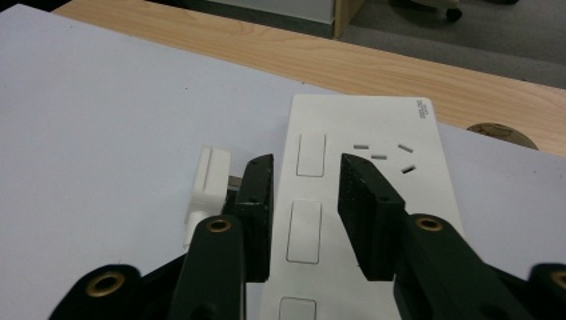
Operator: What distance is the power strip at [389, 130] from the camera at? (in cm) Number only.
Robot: 16.4
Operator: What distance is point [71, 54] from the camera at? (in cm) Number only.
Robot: 28.9
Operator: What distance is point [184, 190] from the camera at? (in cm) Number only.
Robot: 18.1
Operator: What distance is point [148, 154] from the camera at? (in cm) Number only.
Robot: 20.1
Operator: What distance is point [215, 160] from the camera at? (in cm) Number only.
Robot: 14.9
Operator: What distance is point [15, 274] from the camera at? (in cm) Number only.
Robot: 15.7
